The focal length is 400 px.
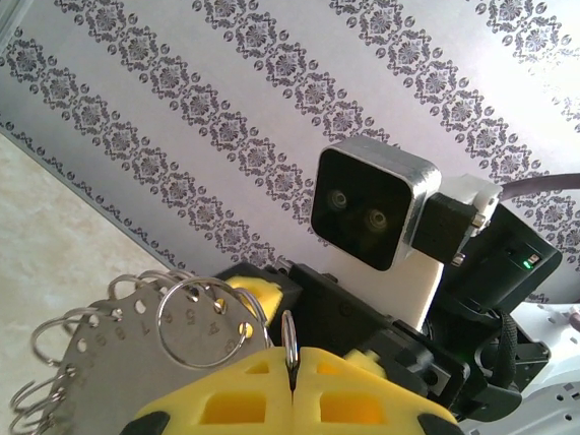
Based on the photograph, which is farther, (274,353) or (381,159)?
(381,159)

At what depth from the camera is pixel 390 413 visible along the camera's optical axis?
6.4 centimetres

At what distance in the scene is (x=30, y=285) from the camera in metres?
0.42

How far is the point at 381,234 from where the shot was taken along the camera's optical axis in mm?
155

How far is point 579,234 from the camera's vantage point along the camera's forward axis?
662mm

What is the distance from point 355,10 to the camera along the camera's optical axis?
568 mm

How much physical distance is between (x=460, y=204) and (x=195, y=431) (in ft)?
0.40

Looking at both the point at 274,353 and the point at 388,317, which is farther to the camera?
the point at 388,317

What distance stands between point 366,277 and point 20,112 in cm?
68.0

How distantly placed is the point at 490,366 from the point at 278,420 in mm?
235

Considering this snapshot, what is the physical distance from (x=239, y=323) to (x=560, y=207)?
0.69 meters

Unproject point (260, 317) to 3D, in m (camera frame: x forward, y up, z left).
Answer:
(0.143, -0.036, 0.011)

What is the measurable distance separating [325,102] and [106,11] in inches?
13.73

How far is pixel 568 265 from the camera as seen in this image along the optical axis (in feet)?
2.24

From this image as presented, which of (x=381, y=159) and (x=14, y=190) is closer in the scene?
(x=381, y=159)

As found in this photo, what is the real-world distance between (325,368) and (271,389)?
0.57 inches

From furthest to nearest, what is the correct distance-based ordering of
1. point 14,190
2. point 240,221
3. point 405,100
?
point 240,221
point 405,100
point 14,190

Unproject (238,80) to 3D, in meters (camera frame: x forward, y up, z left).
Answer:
(0.608, 0.207, 0.078)

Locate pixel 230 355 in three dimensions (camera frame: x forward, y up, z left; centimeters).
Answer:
(13.6, -4.7, 2.1)

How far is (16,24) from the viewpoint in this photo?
595 millimetres

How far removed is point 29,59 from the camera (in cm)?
61.3

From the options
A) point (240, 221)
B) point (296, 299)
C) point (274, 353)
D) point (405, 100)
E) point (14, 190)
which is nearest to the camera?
point (274, 353)

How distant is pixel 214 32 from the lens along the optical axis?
0.59 m
